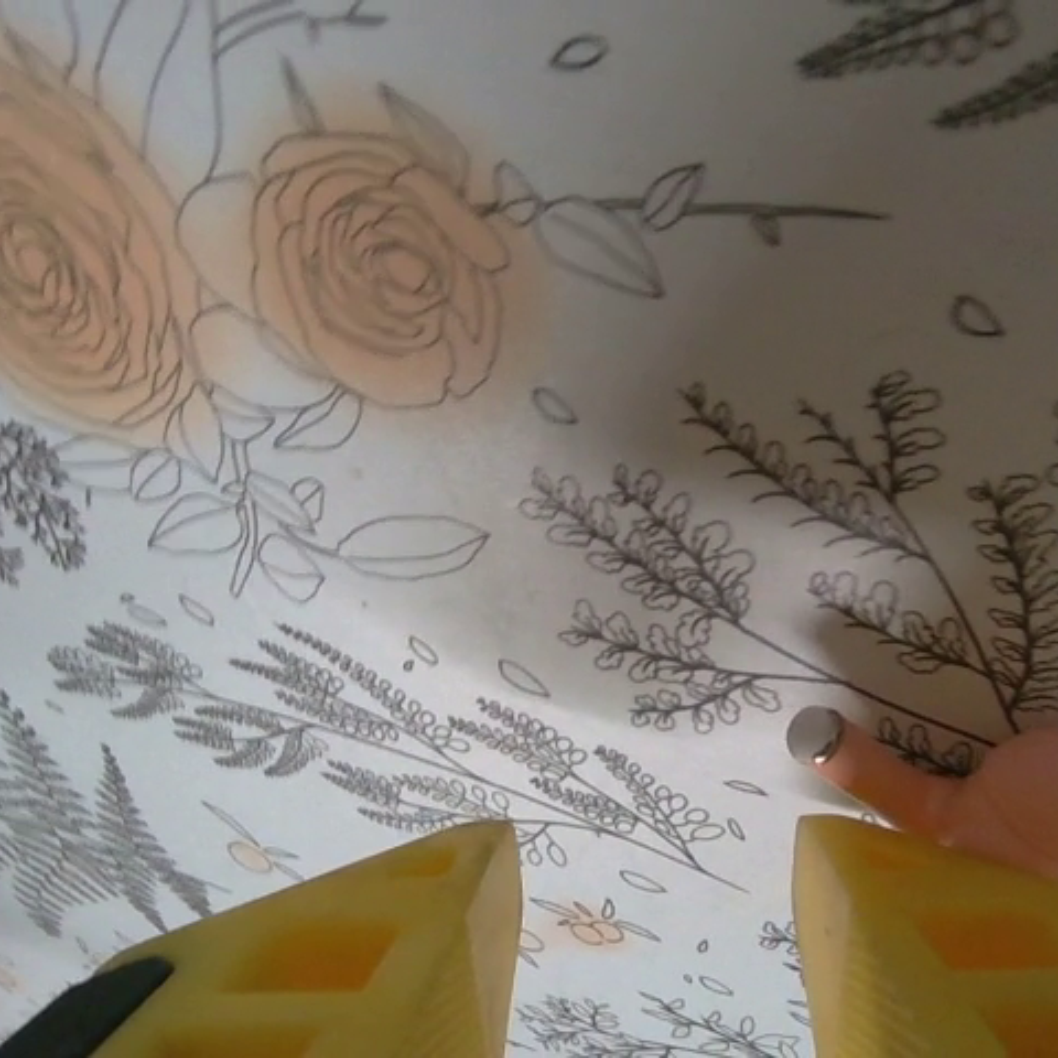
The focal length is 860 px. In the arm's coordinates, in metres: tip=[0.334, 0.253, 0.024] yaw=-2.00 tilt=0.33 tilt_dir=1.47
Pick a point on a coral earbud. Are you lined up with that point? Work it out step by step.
Coral earbud: pixel (1045, 803)
Where the gripper would land: (688, 774)
Gap right in the picture ≈ 0.037 m
Gap up in the picture ≈ 0.014 m (as if seen from straight overhead; perspective puts the point's pixel below the landing spot)
Picture right, in the arm's axes = (cos(yaw), sin(yaw)) = (cos(-2.00), sin(-2.00)) = (-0.416, -0.909)
Picture up, in the arm's axes = (-sin(yaw), cos(yaw)) = (0.909, -0.416)
Move = gap right · picture right + gap up · picture up = 0.037 · (-0.416, -0.909) + 0.014 · (0.909, -0.416) = (-0.003, -0.039) m
New position = tip + move = (0.334, 0.253) + (-0.003, -0.039) = (0.331, 0.214) m
Length of the move = √((-0.003)² + (-0.039)²) = 0.039 m
Lined up (within 0.02 m)? 0.039 ≥ 0.02, so no
